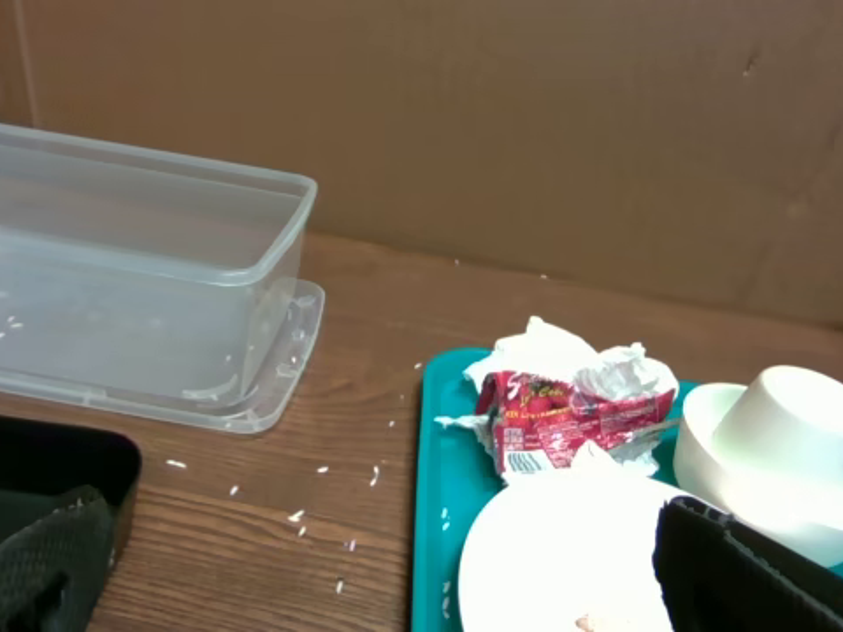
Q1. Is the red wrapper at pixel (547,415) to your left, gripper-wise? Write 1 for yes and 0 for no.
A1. 0

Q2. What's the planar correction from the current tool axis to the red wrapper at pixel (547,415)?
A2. You'd move 3.7 in to the right and 5.0 in down.

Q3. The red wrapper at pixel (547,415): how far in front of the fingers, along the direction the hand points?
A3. Close to 8.1 in.

